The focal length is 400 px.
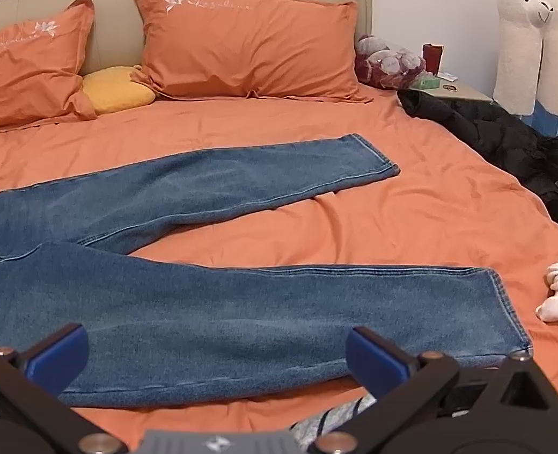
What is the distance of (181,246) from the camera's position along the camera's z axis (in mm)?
552

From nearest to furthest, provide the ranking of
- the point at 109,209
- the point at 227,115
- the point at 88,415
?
the point at 88,415 → the point at 109,209 → the point at 227,115

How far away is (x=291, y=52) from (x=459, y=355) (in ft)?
3.04

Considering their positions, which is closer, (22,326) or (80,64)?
(22,326)

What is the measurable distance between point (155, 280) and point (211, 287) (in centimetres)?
6.9

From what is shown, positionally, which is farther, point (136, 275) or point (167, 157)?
point (167, 157)

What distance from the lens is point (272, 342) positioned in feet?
1.32

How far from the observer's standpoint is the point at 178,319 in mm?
440

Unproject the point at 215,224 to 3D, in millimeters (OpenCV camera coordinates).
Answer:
(-96, -3, 599)

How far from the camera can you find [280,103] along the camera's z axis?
1046 millimetres

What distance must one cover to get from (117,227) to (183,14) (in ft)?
2.48

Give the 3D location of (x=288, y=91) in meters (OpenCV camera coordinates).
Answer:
(0.035, -0.387, 1.095)

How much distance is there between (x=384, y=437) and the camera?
6.0 centimetres

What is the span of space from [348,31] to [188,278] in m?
1.03

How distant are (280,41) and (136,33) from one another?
1.507 feet

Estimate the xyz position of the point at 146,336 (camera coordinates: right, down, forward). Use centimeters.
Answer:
(-14.2, 11.9, 40.2)

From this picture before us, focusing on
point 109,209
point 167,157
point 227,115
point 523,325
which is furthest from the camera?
point 227,115

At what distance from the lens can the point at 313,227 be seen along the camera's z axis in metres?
0.61

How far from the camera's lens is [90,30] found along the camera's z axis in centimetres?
103.1

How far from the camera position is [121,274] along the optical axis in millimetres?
456

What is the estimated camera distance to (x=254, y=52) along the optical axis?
40.70 inches

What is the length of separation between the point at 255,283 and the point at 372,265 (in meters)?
0.16

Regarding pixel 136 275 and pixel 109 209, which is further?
pixel 109 209
